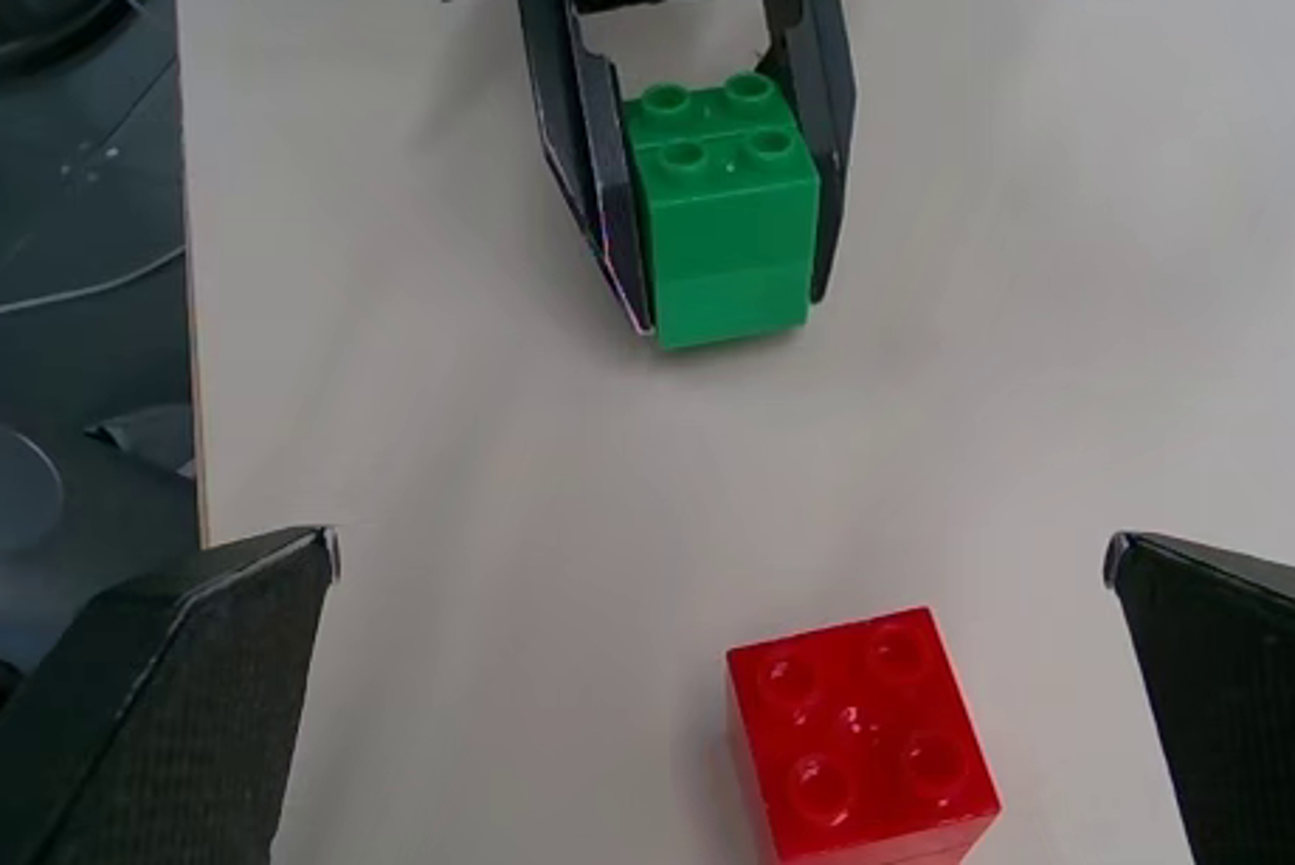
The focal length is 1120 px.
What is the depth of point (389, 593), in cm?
20.5
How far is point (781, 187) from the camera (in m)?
0.198
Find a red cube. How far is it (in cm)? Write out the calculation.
Pixel: (865, 759)
Edge pixels: (746, 782), (974, 731)
Size in the image = √((974 - 746)² + (782 - 731)²) = 234 px
True size ≈ 3.1 cm
Depth = focal length × true size / size in the image = 1120 × 3.1 / 234 = 14.8 cm
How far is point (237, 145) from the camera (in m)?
0.280
